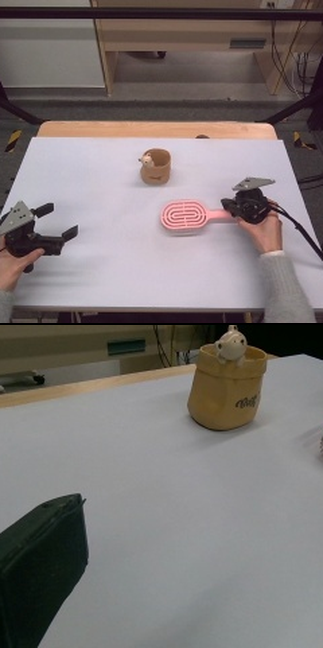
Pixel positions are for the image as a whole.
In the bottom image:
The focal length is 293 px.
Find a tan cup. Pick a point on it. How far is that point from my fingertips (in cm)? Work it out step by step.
Where the fingertips would meet: at (218, 505), depth: about 11.4 cm
Tan cup: at (226, 388), depth: about 30.2 cm
Forward = object depth - fingertip depth = 30.2 - 11.4 = 18.8 cm
Right of the fingertips: about 2.4 cm
Down from the fingertips: about -10.8 cm
Total distance = sqrt(forward^2 + right^2 + down^2) = sqrt(18.8^2 + 2.4^2 + (-10.8)^2) = 21.8 cm
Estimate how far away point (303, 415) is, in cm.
39.2
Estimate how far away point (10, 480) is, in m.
0.237
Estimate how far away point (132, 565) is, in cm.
18.3
